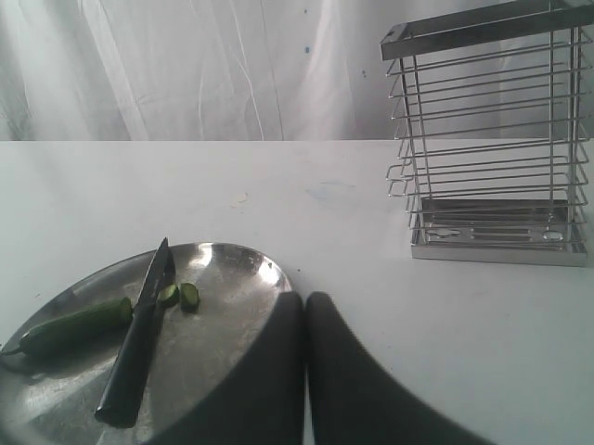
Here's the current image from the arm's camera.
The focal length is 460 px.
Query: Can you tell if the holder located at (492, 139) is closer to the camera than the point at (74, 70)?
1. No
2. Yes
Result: 2. Yes
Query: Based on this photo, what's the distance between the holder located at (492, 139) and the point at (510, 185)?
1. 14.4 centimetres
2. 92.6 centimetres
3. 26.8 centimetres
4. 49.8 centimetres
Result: 1. 14.4 centimetres
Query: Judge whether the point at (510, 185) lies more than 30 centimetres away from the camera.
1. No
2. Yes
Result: 2. Yes
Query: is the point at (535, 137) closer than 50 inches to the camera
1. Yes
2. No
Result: 1. Yes
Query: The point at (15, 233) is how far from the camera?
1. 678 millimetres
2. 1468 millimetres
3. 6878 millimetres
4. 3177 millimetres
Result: 1. 678 millimetres
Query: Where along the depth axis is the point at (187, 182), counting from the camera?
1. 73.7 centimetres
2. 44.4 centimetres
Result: 1. 73.7 centimetres
